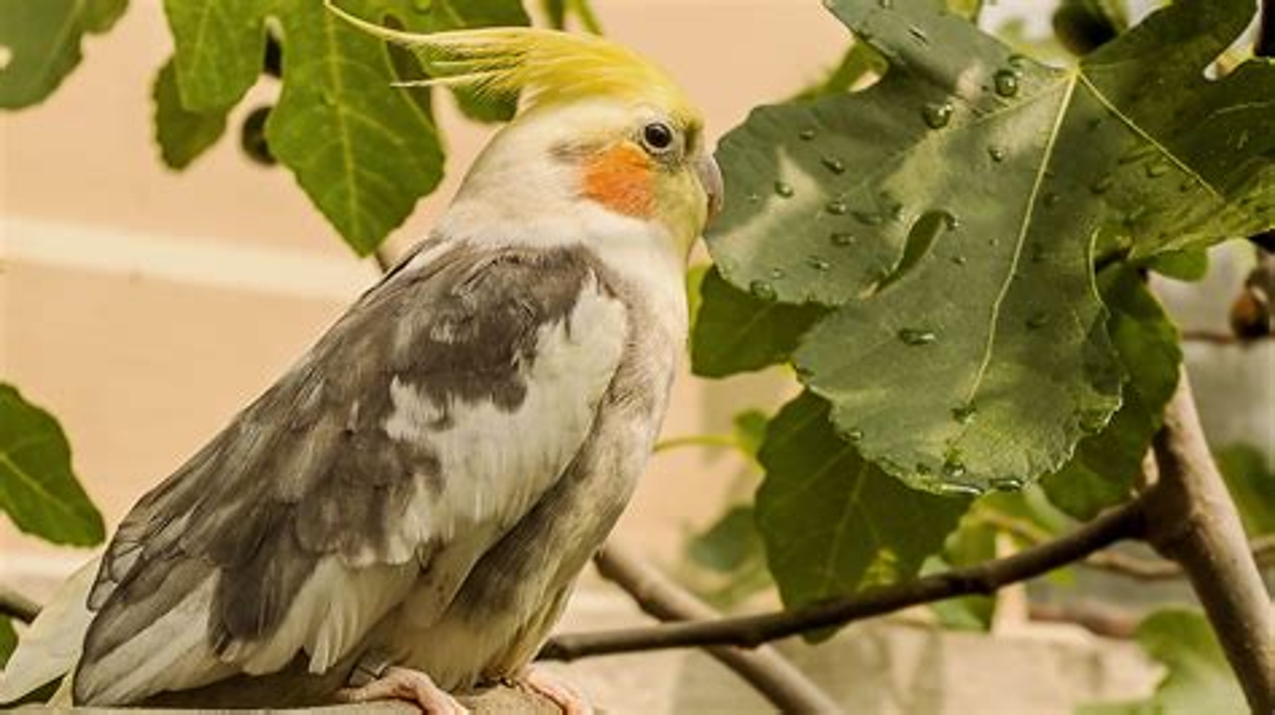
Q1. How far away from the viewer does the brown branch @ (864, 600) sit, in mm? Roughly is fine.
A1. 708

